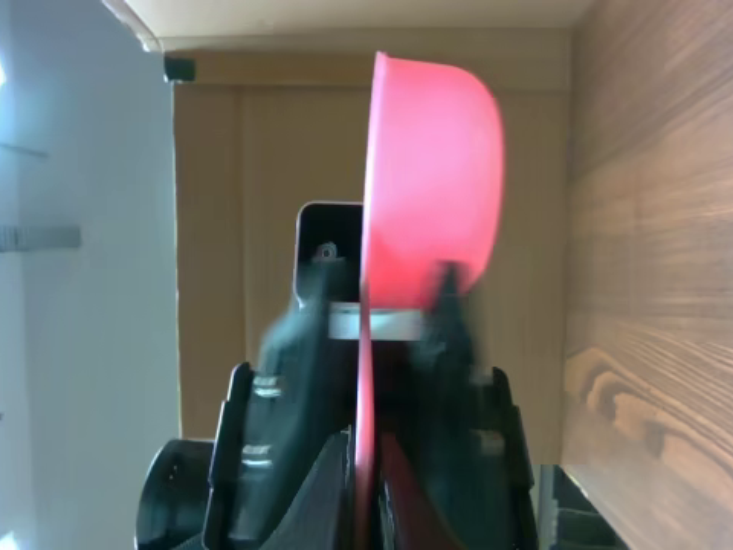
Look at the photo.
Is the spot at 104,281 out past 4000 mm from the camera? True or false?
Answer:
False
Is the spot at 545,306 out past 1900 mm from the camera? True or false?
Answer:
False
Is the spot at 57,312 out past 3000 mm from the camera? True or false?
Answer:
False
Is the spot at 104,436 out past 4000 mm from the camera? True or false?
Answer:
False
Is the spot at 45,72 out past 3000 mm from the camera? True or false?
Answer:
False
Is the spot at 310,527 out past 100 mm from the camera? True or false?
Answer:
False
